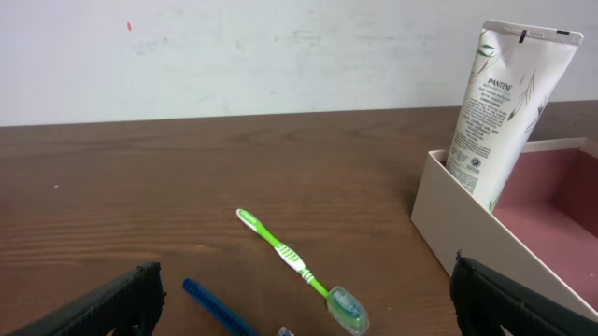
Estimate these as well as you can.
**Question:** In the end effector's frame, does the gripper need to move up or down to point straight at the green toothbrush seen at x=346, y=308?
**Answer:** It's down.

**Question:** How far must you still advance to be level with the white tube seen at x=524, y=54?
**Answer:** Estimated 15.1 centimetres.

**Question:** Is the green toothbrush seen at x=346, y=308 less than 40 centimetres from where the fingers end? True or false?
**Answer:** True.

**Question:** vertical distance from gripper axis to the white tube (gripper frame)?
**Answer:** Move 5.2 centimetres up.

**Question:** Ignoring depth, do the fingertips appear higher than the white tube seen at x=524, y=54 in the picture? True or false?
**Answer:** False.

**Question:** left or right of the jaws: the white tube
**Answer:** It's right for the white tube.

